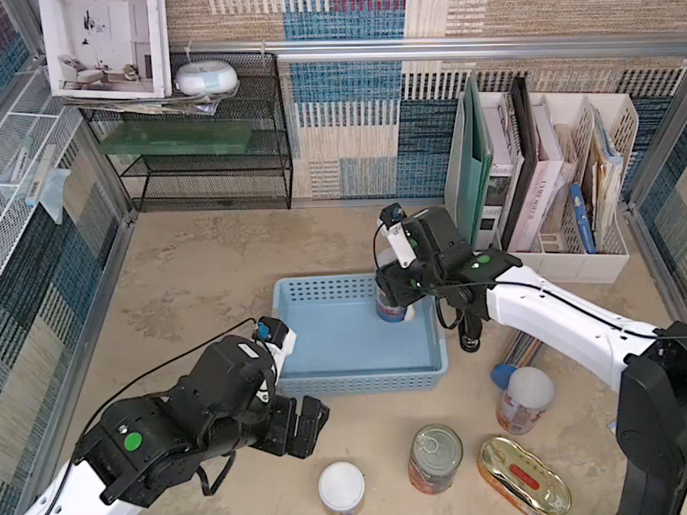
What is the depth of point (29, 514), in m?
0.43
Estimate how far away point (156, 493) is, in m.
0.46
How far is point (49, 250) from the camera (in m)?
0.98
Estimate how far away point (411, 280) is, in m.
0.78
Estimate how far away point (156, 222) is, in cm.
121.5
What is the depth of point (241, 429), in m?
0.55
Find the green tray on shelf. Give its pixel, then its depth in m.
(203, 137), 1.036 m
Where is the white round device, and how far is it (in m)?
(201, 76), 0.870 m
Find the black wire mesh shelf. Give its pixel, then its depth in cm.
(258, 178), 121.4 cm
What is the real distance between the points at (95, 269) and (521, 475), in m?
0.94
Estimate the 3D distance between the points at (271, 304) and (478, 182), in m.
0.42
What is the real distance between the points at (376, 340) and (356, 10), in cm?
60.1
